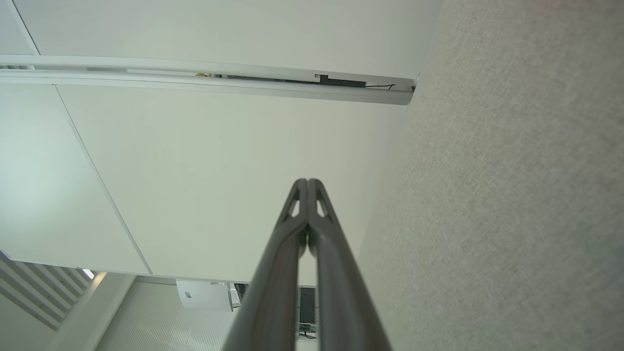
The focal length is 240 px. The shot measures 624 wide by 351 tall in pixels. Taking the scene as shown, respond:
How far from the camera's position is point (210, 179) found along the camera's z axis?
2.761 ft

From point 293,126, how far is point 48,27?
688 mm

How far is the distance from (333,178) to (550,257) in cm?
69.1

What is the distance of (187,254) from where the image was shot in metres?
1.107

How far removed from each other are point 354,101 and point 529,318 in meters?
0.593

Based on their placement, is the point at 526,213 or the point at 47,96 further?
the point at 47,96

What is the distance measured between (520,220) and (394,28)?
548 millimetres

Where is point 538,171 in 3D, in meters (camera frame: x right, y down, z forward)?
(0.135, 0.000, 0.135)

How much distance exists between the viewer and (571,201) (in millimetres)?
116

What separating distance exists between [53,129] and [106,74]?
0.294m

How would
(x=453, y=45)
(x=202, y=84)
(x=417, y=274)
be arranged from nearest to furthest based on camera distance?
(x=453, y=45) < (x=417, y=274) < (x=202, y=84)

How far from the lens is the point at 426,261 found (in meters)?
0.255

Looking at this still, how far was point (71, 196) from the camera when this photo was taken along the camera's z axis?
0.894 m

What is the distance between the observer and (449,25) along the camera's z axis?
0.257 m

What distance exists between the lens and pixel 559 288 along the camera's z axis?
119 millimetres

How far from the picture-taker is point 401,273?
316 millimetres

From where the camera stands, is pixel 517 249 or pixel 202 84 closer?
pixel 517 249

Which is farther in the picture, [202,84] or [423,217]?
[202,84]

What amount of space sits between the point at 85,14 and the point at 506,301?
0.927m

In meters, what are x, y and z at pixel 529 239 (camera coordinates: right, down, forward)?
(0.132, 0.041, 0.138)

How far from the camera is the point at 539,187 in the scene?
5.27 inches

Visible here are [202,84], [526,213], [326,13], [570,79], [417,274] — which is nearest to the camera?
[570,79]

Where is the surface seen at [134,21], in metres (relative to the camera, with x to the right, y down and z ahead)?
(-0.430, -0.369, 0.567)
